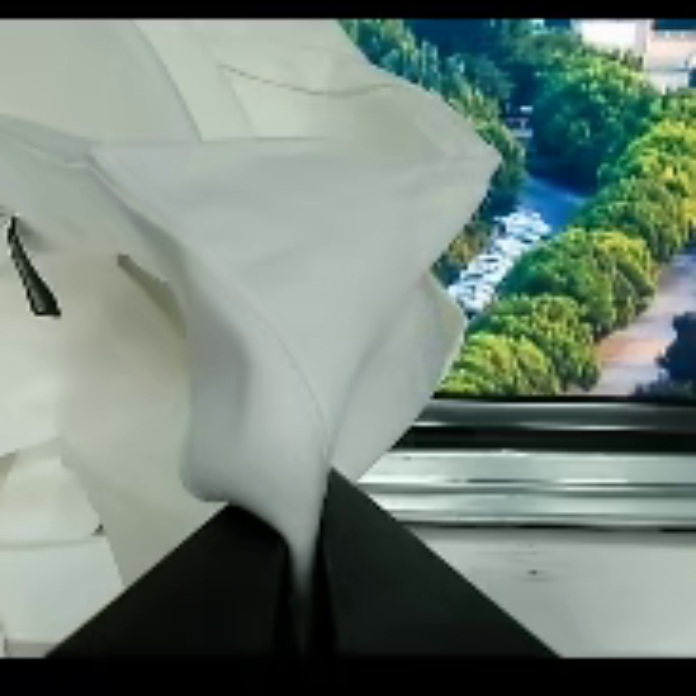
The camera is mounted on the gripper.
- the surface at [473, 230] z distance from camera: 40 cm.
- d(the surface at [511, 530], the surface at [637, 446]): 7 cm.
- sensor-to-surface at [462, 81] distance: 39 cm.
- the surface at [640, 625] depth: 45 cm.
